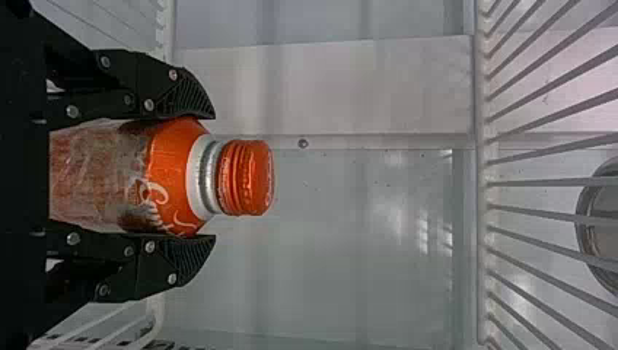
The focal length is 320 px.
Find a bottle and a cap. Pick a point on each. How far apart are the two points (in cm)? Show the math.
Bottle: at (146, 177), depth ≈ 13.5 cm
Cap: at (245, 171), depth ≈ 14.7 cm
Difference across the image ≈ 4.0 cm
Depth difference = 14.7 − 13.5 = 1.2 cm
Straight-line distance = √(difference across the image² + depth difference²) = √(4.0² + 1.2²) = 4.2 cm
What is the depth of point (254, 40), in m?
0.314
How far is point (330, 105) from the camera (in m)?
0.282
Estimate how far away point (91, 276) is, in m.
0.108
